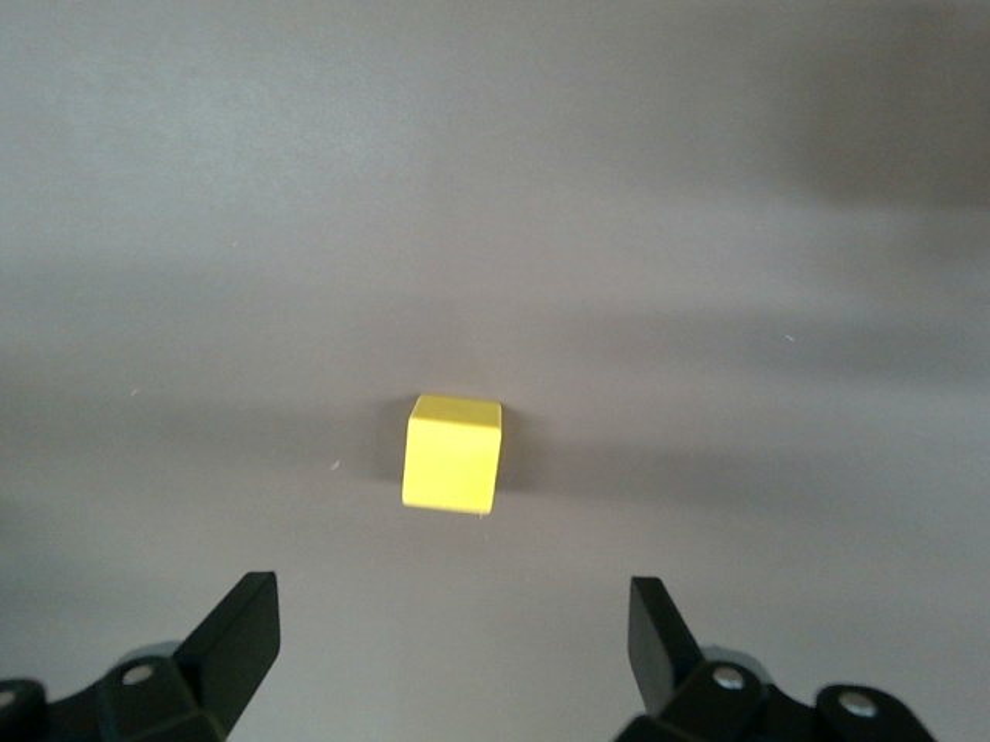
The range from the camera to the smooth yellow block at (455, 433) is 31.9 cm.
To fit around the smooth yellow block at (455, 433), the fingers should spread 5.0 cm.
